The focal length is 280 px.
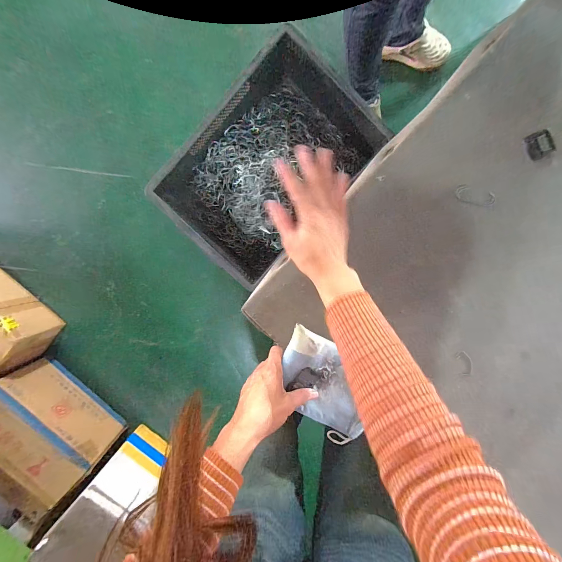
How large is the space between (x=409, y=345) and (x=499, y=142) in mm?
303

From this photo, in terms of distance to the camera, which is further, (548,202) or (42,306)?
(42,306)

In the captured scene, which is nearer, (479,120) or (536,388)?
(479,120)

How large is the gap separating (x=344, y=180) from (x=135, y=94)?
40.56 inches

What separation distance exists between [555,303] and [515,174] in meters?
0.191

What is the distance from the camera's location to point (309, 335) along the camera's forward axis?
0.388 metres

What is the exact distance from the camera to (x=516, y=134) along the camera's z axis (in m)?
0.379

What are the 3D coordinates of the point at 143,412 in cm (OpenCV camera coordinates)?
(-53.3, 50.8, 109.0)

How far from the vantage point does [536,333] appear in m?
0.408

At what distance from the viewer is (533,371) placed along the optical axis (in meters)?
0.420

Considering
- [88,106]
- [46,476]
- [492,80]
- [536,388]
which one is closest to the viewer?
[492,80]

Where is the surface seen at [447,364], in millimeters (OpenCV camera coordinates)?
(246, 123, 417)

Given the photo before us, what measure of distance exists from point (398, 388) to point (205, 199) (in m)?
0.431

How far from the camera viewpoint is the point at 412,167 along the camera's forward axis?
39.0 centimetres

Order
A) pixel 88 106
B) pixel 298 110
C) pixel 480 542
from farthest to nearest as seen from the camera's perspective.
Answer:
pixel 88 106
pixel 298 110
pixel 480 542

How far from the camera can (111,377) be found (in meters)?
1.110

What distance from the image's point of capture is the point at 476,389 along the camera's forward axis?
417 millimetres

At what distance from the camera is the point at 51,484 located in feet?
2.844

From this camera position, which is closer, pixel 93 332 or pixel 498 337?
pixel 498 337

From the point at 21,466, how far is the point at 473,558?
1232 millimetres

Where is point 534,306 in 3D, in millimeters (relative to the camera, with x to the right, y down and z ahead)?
(360, 36, 400)

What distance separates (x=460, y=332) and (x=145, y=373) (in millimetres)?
1098

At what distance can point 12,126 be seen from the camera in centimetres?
106.3
